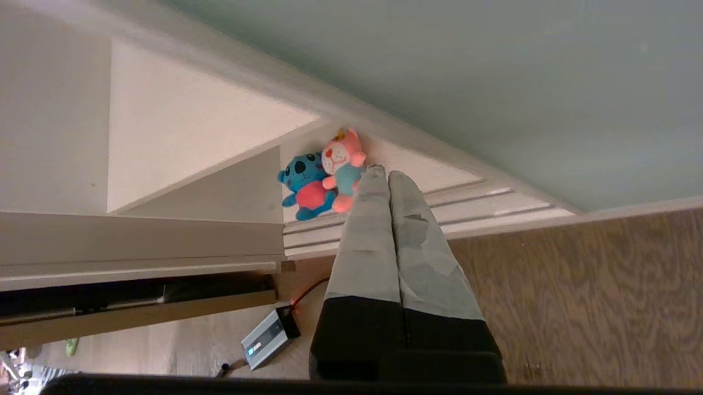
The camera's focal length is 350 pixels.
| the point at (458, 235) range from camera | 745 mm |
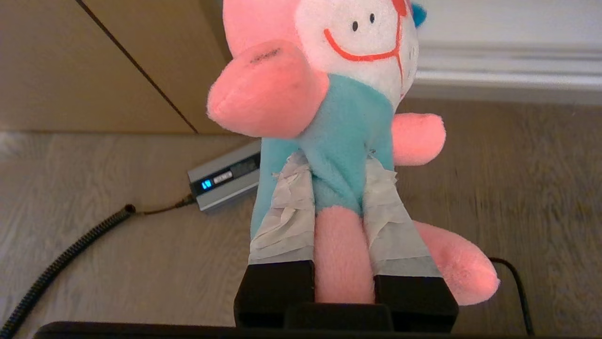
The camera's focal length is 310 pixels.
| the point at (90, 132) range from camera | 798 mm |
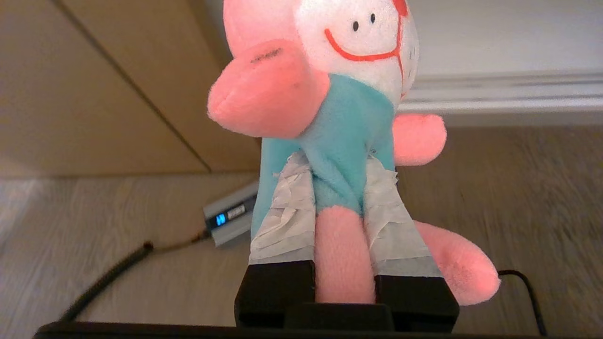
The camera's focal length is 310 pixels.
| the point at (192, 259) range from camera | 742 mm |
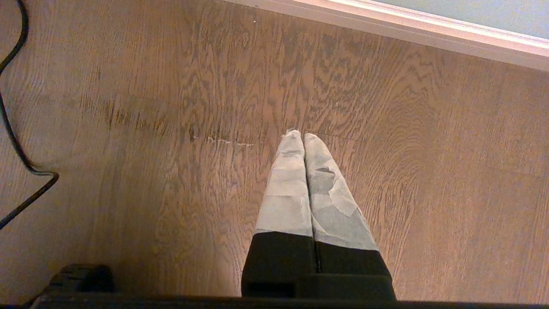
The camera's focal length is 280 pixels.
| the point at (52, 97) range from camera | 555 mm |
